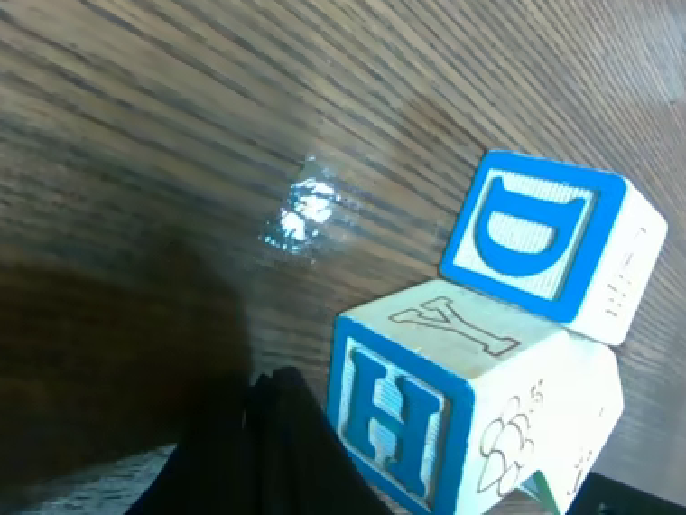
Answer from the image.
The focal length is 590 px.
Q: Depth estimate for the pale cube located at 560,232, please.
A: Estimated at 4.3 inches.
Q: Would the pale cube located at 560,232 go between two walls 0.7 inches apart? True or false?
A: false
